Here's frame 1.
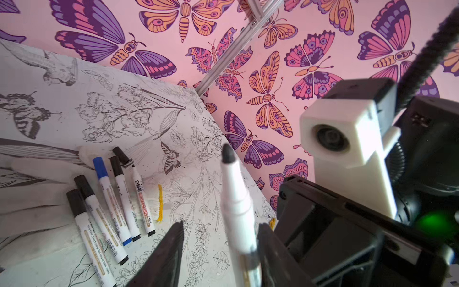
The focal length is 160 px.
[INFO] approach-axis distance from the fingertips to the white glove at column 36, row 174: 11.2 cm
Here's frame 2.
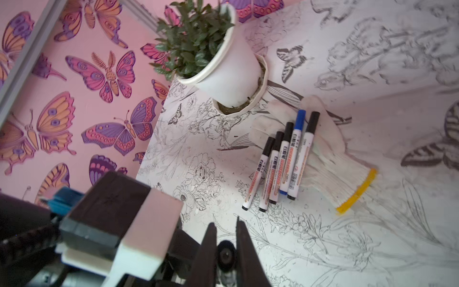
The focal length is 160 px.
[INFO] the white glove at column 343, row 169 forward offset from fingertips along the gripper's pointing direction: 12.7 cm
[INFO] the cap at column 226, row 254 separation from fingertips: 1.4 cm
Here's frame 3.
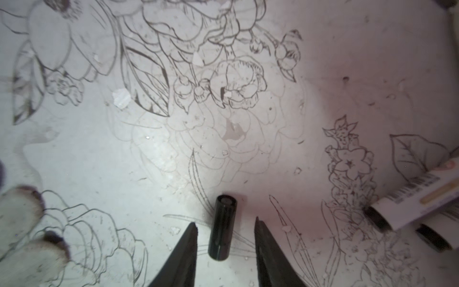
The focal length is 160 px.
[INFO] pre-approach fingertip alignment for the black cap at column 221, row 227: 0.3 cm to the left / 0.1 cm up
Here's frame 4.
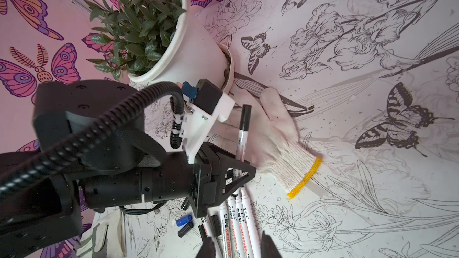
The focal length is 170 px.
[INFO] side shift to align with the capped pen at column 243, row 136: 0.7 cm to the right
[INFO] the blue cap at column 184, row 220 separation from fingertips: 29.0 cm
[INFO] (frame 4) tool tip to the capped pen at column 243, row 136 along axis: 16.6 cm
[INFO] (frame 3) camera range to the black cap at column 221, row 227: 9.7 cm
